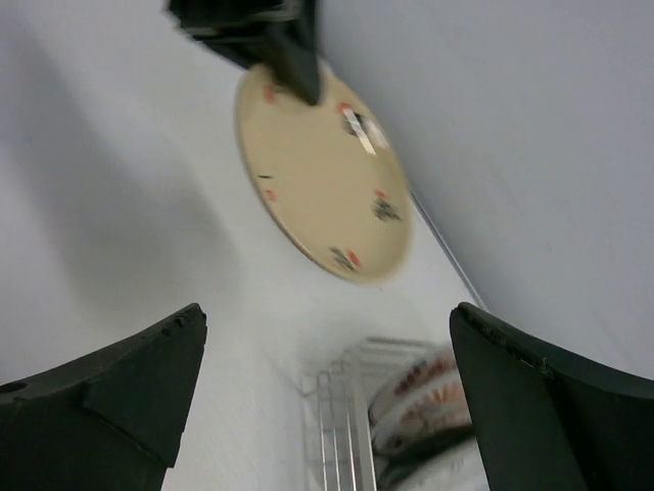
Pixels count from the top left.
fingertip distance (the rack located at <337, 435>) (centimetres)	32
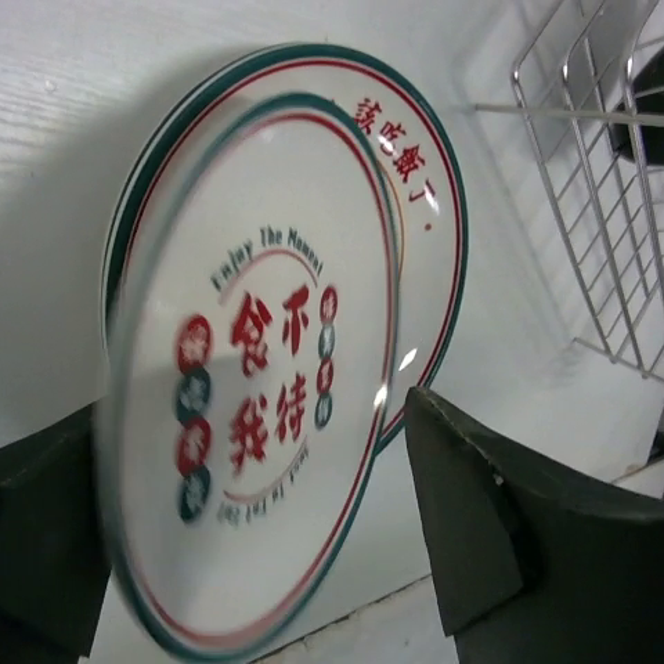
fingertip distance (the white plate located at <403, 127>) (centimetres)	13
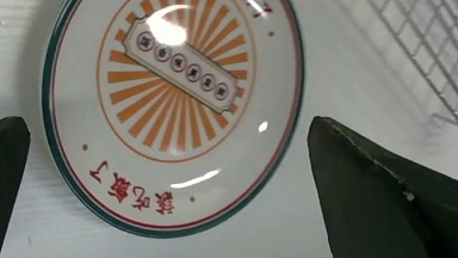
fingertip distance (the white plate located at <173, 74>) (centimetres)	12
